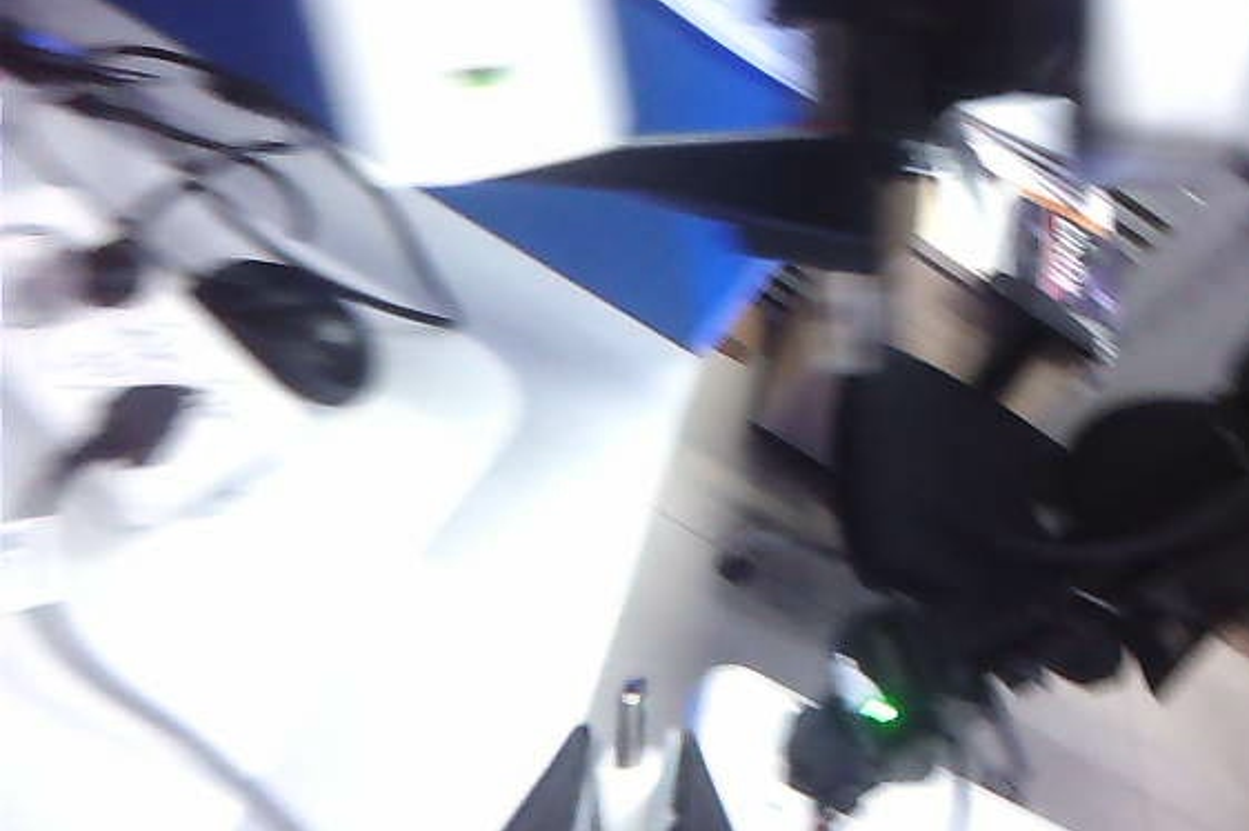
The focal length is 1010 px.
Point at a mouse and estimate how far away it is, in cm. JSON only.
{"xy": [278, 309], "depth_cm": 53.3}
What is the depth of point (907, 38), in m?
0.207
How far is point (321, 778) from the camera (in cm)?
47.6
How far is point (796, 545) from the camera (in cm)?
189.1
